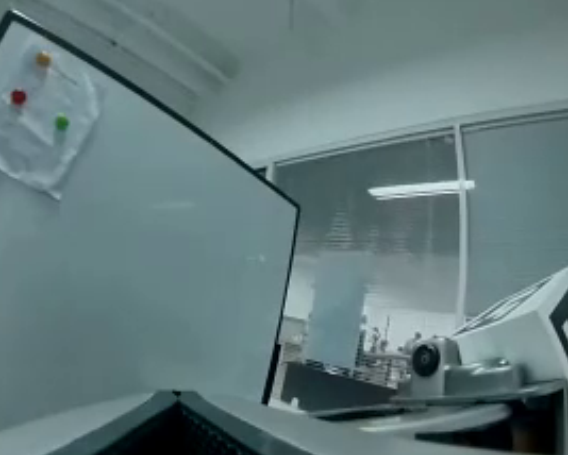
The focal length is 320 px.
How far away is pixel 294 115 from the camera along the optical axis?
246.2 centimetres

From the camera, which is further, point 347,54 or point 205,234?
point 347,54

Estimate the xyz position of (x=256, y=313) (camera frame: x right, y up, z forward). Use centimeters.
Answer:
(-8.9, -30.3, 112.2)

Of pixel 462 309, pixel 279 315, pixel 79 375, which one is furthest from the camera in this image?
pixel 462 309

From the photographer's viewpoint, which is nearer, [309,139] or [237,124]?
[309,139]

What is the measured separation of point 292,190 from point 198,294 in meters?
1.526

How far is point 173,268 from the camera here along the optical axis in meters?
0.799

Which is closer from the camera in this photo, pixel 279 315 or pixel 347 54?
pixel 279 315

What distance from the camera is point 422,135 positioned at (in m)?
1.898

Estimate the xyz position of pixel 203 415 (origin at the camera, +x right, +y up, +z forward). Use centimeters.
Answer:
(-2.2, -6.0, 9.0)

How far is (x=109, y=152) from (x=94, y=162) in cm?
4.8

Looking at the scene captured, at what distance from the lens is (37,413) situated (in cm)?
46.1

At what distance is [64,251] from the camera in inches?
21.34

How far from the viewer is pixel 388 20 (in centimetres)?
219.2

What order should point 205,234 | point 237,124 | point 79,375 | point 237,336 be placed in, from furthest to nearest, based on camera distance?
point 237,124 → point 237,336 → point 205,234 → point 79,375

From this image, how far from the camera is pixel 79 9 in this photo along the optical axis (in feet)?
6.865

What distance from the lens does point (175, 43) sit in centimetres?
252.8

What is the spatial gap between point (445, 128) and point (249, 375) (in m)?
1.646

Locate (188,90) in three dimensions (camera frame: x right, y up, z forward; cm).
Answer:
(-95.3, 149.2, 319.4)

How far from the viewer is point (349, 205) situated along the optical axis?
2044mm

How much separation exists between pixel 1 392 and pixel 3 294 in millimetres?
200

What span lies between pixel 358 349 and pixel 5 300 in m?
1.698

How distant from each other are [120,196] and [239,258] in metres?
0.474
